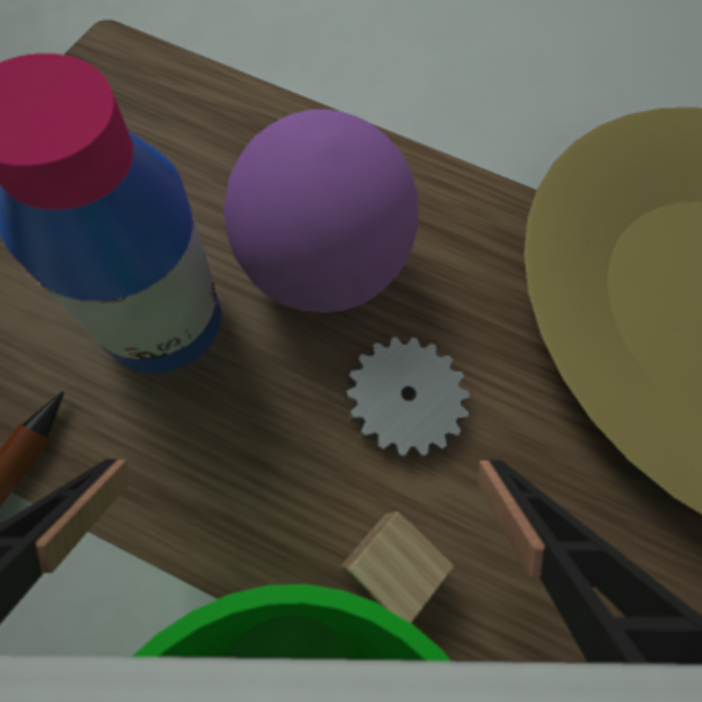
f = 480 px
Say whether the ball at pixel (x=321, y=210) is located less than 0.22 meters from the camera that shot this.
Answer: Yes.
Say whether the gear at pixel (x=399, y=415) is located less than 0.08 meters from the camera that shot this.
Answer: No.
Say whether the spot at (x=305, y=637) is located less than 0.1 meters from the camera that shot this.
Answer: No.
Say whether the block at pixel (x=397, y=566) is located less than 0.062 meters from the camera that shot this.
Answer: No.
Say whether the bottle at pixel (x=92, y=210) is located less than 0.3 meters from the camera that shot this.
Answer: Yes.
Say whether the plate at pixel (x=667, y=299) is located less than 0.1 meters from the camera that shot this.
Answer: No.
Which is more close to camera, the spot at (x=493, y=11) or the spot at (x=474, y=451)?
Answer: spot at (x=474, y=451)
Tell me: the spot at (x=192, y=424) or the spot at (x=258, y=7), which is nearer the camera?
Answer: spot at (x=192, y=424)
